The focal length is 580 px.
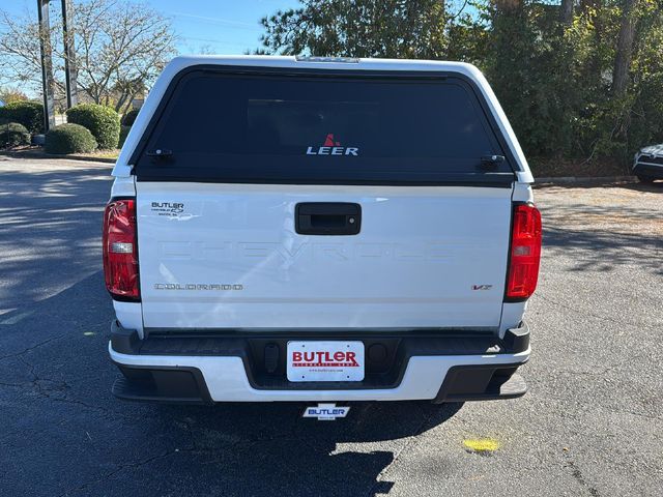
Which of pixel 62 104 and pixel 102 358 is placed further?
pixel 62 104

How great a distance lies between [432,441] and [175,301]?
172 cm

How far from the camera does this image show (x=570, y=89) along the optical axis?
1692cm

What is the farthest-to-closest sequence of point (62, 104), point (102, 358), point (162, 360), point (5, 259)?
1. point (62, 104)
2. point (5, 259)
3. point (102, 358)
4. point (162, 360)

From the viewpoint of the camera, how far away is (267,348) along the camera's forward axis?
289 centimetres

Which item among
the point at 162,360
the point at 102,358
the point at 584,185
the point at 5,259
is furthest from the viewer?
the point at 584,185

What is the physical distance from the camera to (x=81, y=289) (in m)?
6.10

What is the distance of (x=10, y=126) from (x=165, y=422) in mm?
22056

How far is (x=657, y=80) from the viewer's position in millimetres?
17750

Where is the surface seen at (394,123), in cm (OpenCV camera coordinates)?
(33, -66, 308)

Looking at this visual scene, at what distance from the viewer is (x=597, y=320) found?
551 cm

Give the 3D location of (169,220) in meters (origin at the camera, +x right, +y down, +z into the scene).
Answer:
(-0.76, -0.13, 2.75)

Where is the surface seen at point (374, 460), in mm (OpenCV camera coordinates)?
(238, 1175, 3236)

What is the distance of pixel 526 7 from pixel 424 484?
16.9 meters

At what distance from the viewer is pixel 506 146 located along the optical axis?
298 cm

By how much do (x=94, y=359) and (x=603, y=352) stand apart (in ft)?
13.2

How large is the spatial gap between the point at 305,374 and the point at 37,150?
2179 cm

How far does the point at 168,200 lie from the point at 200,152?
12.0 inches

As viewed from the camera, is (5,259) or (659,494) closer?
(659,494)

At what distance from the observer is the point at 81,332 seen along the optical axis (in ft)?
16.3

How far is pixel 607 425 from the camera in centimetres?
363

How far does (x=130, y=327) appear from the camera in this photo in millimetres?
2891

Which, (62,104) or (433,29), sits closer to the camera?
(433,29)
